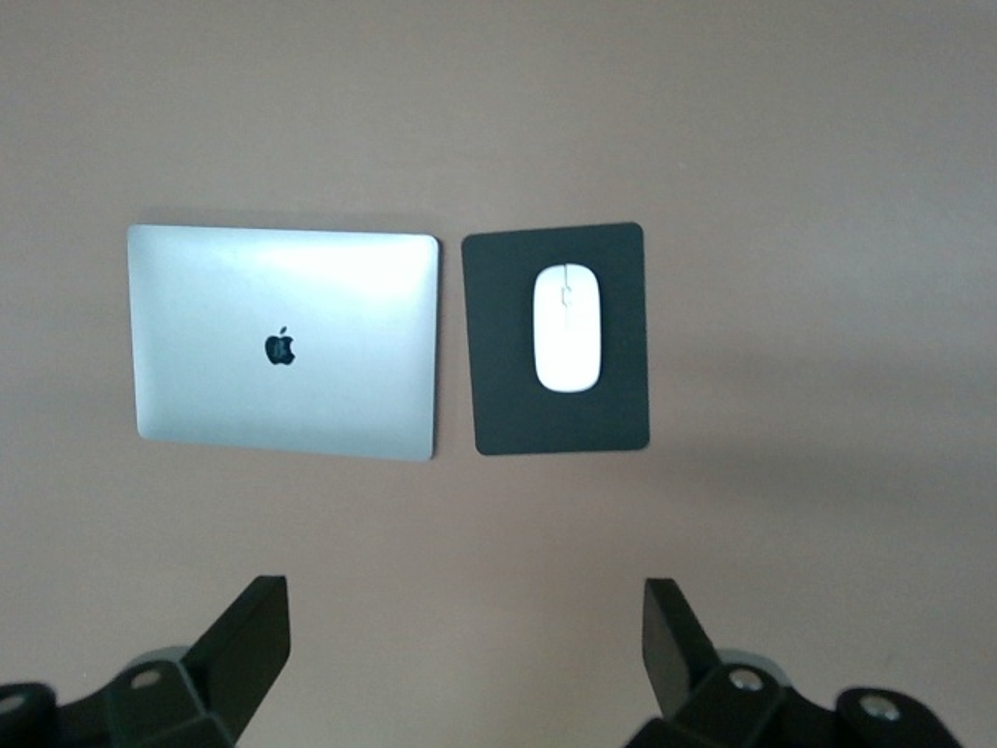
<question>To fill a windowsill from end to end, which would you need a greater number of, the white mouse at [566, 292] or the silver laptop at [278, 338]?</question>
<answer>the white mouse</answer>
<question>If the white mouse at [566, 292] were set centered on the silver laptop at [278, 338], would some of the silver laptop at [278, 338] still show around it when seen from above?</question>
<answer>yes</answer>
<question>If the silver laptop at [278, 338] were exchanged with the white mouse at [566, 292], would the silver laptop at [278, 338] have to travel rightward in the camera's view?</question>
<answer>yes</answer>
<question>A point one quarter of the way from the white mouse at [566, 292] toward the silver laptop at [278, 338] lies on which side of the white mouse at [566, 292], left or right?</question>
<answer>left</answer>
